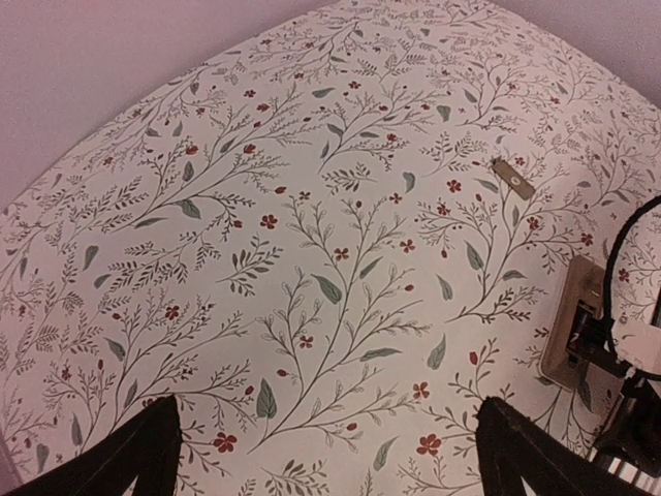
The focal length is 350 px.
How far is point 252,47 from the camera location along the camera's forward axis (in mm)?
505

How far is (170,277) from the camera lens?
317mm

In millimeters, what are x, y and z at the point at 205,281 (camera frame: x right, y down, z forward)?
(-114, 36, 314)

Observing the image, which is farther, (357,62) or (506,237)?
(357,62)

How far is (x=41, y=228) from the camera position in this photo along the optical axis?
0.352 metres

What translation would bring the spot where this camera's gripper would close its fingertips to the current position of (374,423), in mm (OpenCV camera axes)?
(37, 90, 158)

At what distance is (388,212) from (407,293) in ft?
0.281

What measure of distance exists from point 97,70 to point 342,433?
1.738 ft

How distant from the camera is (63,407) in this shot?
0.252 metres

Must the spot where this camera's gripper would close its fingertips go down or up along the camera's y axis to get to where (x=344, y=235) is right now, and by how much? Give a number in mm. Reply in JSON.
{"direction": "up", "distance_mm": 60}

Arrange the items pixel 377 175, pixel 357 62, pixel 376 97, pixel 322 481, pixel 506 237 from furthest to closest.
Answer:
pixel 357 62 → pixel 376 97 → pixel 377 175 → pixel 506 237 → pixel 322 481

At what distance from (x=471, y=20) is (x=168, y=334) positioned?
2.356 ft

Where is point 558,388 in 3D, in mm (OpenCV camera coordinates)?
(207, 130, 252)

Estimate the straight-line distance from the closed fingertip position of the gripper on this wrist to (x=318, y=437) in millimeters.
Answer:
184

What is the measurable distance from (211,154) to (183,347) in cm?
22.3

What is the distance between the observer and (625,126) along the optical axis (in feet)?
1.362

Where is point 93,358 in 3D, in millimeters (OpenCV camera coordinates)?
(-227, 111, 277)

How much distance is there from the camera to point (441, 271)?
312 millimetres

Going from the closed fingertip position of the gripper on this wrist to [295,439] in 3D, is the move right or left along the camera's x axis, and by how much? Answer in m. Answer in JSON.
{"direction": "left", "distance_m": 0.025}

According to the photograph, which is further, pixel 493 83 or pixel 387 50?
pixel 387 50

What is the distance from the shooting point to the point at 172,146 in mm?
402

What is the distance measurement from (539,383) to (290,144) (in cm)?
35.7

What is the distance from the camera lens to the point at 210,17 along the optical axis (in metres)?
0.454

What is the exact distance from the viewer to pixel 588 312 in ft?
0.863

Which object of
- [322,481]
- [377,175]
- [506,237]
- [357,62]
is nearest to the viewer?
[322,481]

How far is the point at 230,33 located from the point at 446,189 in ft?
1.435
